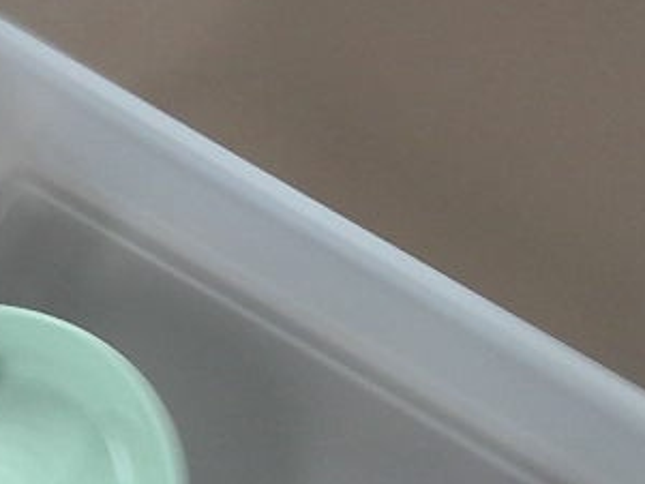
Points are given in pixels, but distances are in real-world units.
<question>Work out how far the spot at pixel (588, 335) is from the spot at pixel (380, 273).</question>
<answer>The distance is about 13.2 cm.</answer>
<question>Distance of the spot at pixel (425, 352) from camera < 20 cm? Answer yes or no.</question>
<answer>no</answer>
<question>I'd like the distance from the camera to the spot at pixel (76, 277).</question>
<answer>Close to 32.3 cm.</answer>
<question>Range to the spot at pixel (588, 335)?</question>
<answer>34.8 cm.</answer>
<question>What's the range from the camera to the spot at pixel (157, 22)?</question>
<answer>Maybe 34.7 cm.</answer>
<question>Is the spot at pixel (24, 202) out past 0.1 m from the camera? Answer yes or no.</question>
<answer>yes</answer>
